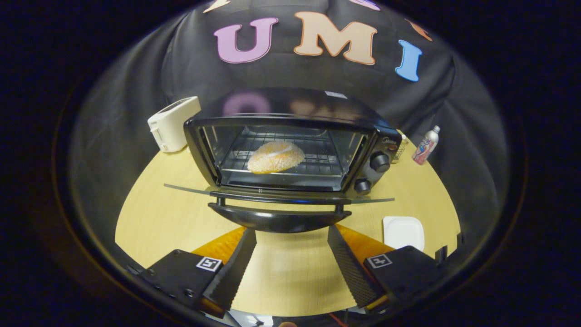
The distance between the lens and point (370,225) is 28 cm.
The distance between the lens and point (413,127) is 64 cm.
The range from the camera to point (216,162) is 25 cm.
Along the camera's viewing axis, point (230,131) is 30 cm out.
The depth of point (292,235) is 25 cm.
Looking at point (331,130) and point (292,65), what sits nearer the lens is point (331,130).
